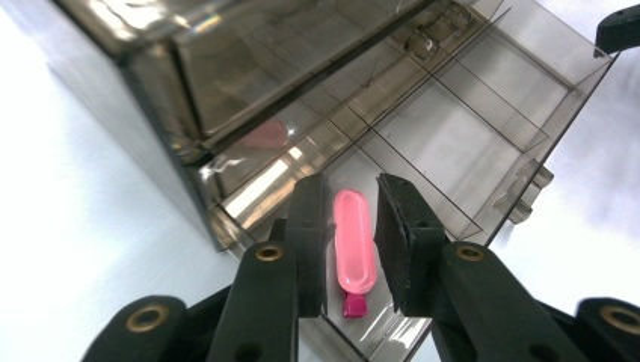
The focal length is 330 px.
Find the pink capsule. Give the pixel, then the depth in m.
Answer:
[355, 240], 0.124 m

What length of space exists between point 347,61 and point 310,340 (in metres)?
0.102

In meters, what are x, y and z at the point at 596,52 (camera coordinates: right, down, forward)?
(0.165, -0.077, 0.194)

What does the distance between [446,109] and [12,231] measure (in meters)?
0.209

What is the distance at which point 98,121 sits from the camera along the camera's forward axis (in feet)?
0.489

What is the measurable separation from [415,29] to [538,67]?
143 mm

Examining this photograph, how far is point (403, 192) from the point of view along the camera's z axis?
0.292 feet

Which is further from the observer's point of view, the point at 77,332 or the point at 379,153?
the point at 379,153

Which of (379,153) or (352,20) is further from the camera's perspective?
(379,153)

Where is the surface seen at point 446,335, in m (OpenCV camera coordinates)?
(0.026, 0.032, 0.067)

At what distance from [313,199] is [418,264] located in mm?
31

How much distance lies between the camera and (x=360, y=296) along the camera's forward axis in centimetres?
12.5

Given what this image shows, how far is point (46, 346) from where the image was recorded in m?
0.112

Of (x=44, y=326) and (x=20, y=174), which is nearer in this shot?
(x=44, y=326)

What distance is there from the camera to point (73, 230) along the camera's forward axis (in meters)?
0.128

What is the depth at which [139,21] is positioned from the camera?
44 millimetres

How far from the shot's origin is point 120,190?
138 mm

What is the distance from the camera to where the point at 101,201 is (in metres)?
0.135
